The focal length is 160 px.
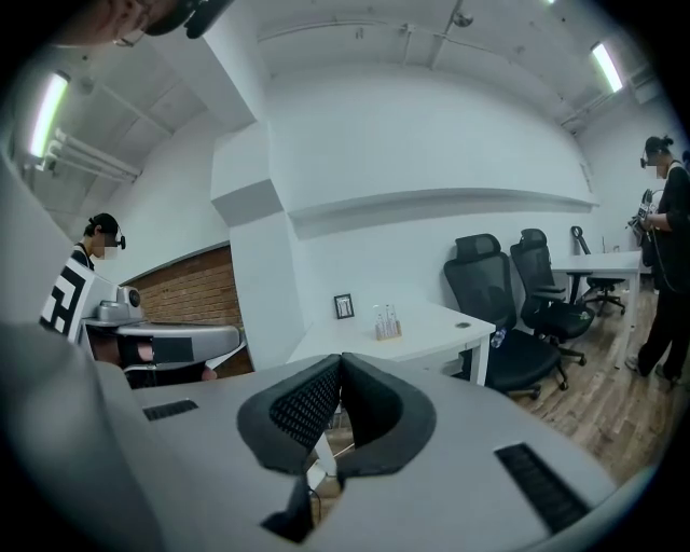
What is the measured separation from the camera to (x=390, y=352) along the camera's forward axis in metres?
0.52

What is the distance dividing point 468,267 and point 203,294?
2.06 m

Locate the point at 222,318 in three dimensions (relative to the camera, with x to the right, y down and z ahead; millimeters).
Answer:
(-971, 363, 1113)

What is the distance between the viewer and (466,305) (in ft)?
3.04

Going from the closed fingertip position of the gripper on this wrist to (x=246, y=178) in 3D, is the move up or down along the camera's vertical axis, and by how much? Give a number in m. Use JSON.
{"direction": "up", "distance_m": 0.586}

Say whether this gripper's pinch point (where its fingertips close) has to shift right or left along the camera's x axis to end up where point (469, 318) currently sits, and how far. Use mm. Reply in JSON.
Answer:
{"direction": "right", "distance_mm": 580}

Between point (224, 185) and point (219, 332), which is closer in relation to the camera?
point (219, 332)

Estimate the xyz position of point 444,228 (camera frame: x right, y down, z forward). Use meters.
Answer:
(0.749, -0.337, 1.073)

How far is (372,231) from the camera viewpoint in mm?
1084

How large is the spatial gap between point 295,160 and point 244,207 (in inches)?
17.96

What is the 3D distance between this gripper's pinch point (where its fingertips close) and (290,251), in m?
0.87

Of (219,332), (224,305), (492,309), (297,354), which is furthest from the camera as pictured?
(224,305)

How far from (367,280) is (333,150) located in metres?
0.90

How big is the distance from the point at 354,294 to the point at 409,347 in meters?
0.59

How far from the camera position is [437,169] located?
2.998ft

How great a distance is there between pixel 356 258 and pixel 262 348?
33.22 inches

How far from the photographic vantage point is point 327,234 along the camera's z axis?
3.577 feet

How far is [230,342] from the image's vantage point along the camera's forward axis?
123mm

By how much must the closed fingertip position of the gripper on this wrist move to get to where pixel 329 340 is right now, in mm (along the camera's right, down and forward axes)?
(-59, 256, 616)

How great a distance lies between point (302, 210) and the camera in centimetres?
95.9

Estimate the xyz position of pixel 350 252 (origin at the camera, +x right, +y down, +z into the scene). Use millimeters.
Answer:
(49, -139, 1086)

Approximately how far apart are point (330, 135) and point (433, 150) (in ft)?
2.42

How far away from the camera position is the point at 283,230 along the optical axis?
0.91 m

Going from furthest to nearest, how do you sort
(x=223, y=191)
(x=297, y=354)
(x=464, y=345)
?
(x=223, y=191), (x=297, y=354), (x=464, y=345)

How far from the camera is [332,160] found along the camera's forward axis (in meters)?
0.92

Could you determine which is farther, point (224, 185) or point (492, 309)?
point (492, 309)

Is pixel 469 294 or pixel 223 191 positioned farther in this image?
pixel 469 294
